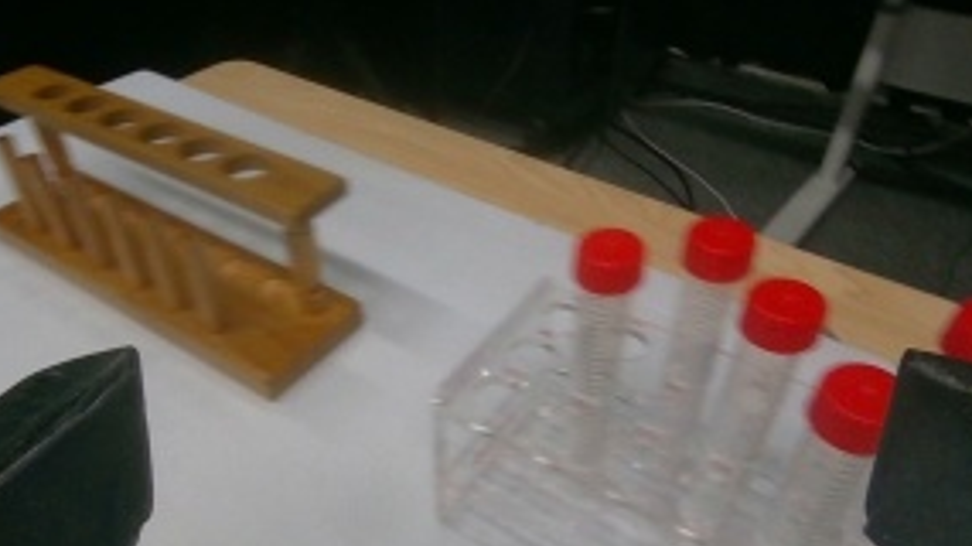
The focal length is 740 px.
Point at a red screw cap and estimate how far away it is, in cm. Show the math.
Position in the image: (612, 247)
Edge pixels: (578, 262), (642, 262)
Size in the image = 642 - 578 = 64 px
Physical size: about 1.8 cm
Depth = focal length * physical size / size in the image = 740 * 1.8 / 64 = 20.8 cm
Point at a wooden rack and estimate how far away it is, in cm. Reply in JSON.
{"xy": [243, 308], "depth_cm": 37.2}
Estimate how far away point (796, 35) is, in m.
1.913
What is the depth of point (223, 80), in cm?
66.5
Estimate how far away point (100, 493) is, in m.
0.075
